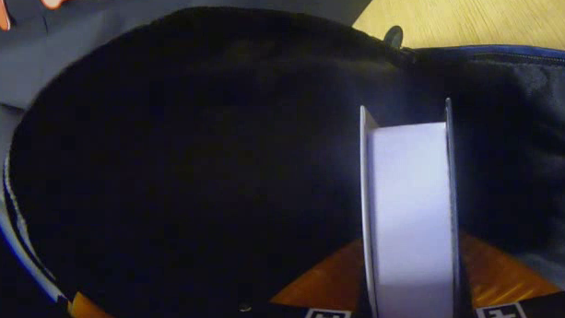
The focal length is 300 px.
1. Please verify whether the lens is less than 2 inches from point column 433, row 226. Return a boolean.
False
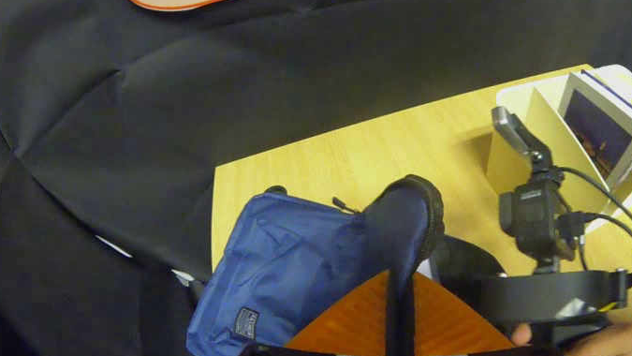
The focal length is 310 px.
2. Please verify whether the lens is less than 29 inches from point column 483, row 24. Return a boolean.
True
